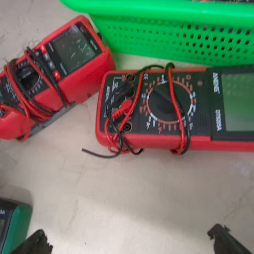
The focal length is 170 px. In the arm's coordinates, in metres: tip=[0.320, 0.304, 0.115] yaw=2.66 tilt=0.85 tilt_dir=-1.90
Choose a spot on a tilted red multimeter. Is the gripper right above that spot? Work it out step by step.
Tilted red multimeter: pixel (47, 79)
Where the gripper would land: (145, 229)
Error right in the picture ≈ -0.107 m
Error up in the picture ≈ 0.151 m
Picture right, in the arm's axes = (cos(yaw), sin(yaw)) = (cos(2.66), sin(2.66)) = (-0.886, 0.463)
Picture up, in the arm's axes = (-sin(yaw), cos(yaw)) = (-0.463, -0.886)
Move = error right × picture right + error up × picture up = -0.107 × (-0.886, 0.463) + 0.151 × (-0.463, -0.886) = (0.025, -0.183) m
Target = tip + move = (0.320, 0.304) + (0.025, -0.183) = (0.345, 0.121) m
Length of the move = √(0.025² + (-0.183)²) = 0.185 m
Lined up (within 0.02 m)? 0.185 ≥ 0.02, so no
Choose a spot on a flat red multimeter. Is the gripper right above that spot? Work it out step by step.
Flat red multimeter: pixel (187, 110)
Where the gripper would land: (145, 229)
Error right in the picture ≈ 0.049 m
Error up in the picture ≈ 0.108 m
Picture right, in the arm's axes = (cos(yaw), sin(yaw)) = (cos(2.66), sin(2.66)) = (-0.886, 0.463)
Picture up, in the arm's axes = (-sin(yaw), cos(yaw)) = (-0.463, -0.886)
Move = error right × picture right + error up × picture up = 0.049 × (-0.886, 0.463) + 0.108 × (-0.463, -0.886) = (-0.093, -0.073) m
Target = tip + move = (0.320, 0.304) + (-0.093, -0.073) = (0.227, 0.231) m
Length of the move = √((-0.093)² + (-0.073)²) = 0.118 m
Lined up (within 0.02 m)? 0.118 ≥ 0.02, so no
